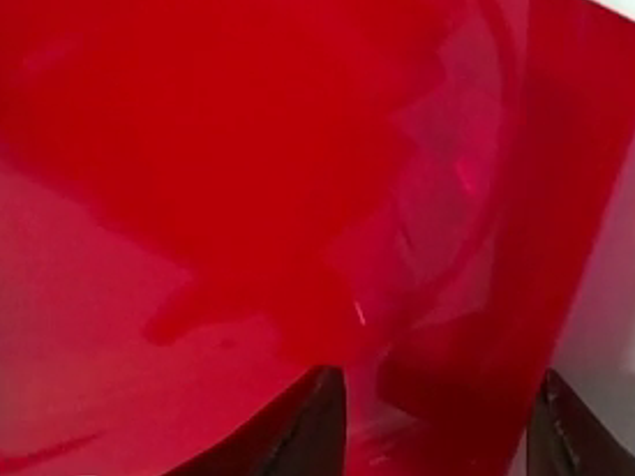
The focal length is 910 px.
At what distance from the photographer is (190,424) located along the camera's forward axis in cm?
22.6

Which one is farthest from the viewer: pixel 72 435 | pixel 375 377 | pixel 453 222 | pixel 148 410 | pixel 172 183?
pixel 72 435

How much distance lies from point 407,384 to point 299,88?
5.8cm

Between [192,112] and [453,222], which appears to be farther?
[192,112]

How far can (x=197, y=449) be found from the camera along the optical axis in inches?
8.93

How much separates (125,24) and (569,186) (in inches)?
4.20

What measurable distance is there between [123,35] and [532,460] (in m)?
0.125

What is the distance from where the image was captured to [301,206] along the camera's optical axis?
178 millimetres

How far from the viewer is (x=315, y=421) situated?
0.122m

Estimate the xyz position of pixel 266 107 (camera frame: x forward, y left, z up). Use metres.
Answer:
(0.176, 0.009, 0.024)

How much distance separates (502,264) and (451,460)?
0.141 feet

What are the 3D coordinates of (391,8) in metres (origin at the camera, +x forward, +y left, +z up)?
(0.149, -0.012, 0.037)

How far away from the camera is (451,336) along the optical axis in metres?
0.160

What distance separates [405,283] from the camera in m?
0.165

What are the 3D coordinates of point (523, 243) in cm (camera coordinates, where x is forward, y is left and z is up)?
(14.4, -3.3, -0.1)

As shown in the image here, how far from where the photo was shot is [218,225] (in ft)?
0.647

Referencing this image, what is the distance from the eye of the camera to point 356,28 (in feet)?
0.510

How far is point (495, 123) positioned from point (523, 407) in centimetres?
5.0

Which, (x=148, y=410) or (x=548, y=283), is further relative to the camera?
(x=148, y=410)

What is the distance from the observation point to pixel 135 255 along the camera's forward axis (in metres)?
0.221

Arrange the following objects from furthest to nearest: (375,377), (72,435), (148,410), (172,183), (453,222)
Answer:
(72,435) > (148,410) > (172,183) > (375,377) > (453,222)

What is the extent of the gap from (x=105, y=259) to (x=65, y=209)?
17mm

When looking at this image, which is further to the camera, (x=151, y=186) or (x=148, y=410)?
(x=148, y=410)
